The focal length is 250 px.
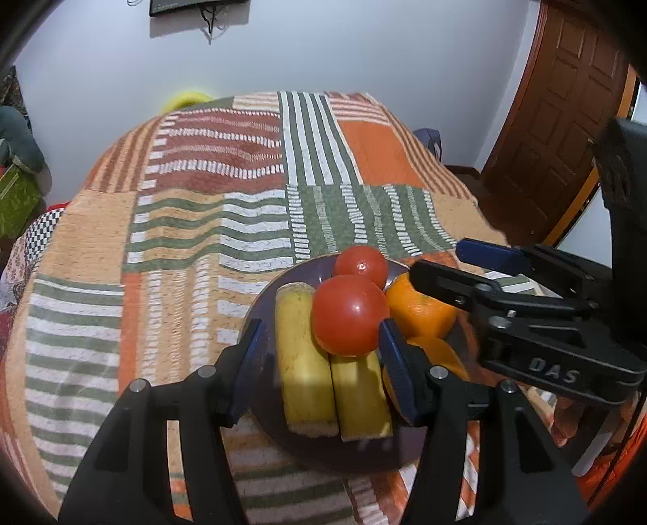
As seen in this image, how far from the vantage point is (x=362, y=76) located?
988 millimetres

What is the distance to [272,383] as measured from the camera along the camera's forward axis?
0.162m

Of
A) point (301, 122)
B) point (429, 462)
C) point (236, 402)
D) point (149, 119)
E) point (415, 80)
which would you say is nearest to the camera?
point (429, 462)

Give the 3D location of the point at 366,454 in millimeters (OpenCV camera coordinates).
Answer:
(30, 138, 135)

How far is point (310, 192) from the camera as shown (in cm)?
30.9

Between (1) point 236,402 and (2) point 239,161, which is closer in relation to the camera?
(1) point 236,402

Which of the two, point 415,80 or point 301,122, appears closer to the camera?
point 301,122

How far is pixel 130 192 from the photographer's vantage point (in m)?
0.231

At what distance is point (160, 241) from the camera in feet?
0.722

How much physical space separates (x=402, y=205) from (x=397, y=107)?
121.4 centimetres

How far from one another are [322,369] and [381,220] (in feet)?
0.678

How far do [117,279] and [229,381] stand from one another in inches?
8.61

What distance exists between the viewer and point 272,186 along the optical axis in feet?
0.977

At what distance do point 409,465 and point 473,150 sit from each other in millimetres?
2200

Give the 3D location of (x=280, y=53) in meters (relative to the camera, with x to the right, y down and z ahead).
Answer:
(-0.191, -0.897, 0.783)

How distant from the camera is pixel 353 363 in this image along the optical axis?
15.9 cm

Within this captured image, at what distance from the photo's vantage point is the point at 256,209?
0.900 feet

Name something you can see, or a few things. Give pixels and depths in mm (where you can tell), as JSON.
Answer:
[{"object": "orange", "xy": [421, 307], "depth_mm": 174}, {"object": "dark purple plate", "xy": [265, 303], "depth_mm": 198}, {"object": "wooden door", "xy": [558, 121]}]
